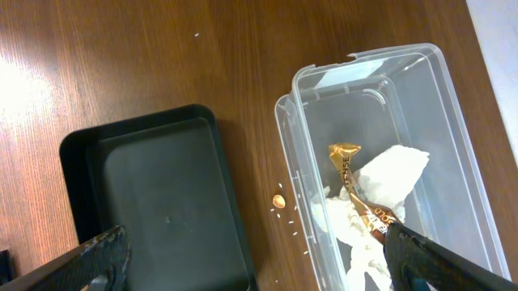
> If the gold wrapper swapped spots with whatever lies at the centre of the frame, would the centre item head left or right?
right
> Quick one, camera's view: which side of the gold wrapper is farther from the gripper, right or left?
right
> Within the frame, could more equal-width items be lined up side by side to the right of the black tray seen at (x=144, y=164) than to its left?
yes
